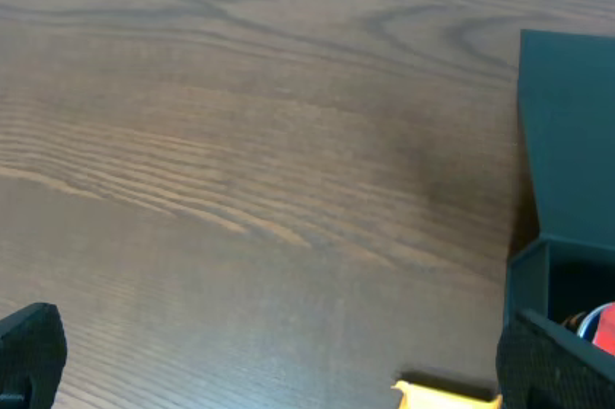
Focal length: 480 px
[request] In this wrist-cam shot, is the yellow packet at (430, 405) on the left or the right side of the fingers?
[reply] right
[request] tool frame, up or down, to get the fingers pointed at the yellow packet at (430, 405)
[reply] down
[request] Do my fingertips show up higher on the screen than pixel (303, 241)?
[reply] no
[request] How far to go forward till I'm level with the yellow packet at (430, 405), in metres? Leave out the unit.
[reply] 0.157
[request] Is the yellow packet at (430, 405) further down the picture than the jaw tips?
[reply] yes
